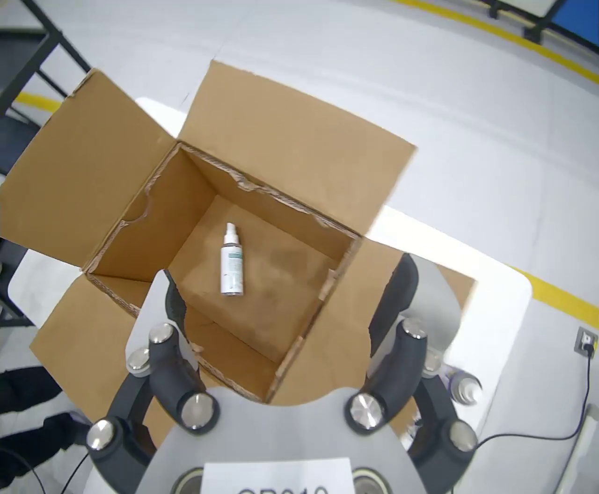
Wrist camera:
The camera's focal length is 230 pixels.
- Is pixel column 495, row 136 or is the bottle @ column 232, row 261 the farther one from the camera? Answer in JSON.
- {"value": "pixel column 495, row 136"}
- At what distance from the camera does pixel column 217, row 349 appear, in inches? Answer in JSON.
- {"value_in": 12.5}
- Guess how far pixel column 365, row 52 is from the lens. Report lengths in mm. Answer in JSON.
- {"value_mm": 1328}
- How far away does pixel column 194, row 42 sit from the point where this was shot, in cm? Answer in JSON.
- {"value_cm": 141.6}
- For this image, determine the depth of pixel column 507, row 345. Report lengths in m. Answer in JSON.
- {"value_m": 0.372}
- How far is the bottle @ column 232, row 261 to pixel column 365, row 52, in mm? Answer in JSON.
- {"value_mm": 1604}
